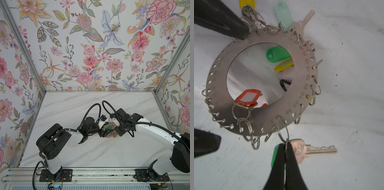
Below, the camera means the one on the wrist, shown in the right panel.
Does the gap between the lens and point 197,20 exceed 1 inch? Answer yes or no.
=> yes
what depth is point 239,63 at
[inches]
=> 6 inches
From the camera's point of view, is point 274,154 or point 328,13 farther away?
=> point 328,13
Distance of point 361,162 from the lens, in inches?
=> 10 inches
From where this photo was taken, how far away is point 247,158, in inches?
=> 8 inches
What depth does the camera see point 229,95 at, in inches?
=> 5 inches
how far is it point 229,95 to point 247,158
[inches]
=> 5 inches
